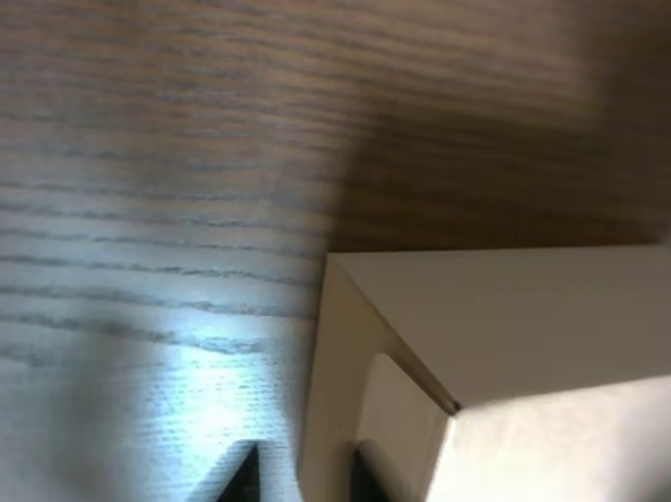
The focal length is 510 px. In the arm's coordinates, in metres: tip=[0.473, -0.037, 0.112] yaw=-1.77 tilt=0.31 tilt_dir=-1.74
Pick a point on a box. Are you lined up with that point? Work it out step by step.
Box: at (551, 378)
Where the gripper would land: (203, 244)
Error right in the image ≈ 0.080 m
Error up in the image ≈ -0.010 m
Image right, in the arm's axes = (cos(yaw), sin(yaw)) = (cos(-1.77), sin(-1.77)) = (-0.198, -0.980)
Image up, in the arm's axes = (-sin(yaw), cos(yaw)) = (0.980, -0.198)
Move = error right · image right + error up · image up = 0.080 · (-0.198, -0.980) + (-0.010) · (0.980, -0.198) = (-0.026, -0.076) m
New position = tip + move = (0.473, -0.037) + (-0.026, -0.076) = (0.447, -0.113) m
Length of the move = √((-0.026)² + (-0.076)²) = 0.080 m
Lined up (within 0.02 m)? 0.080 ≥ 0.02, so no
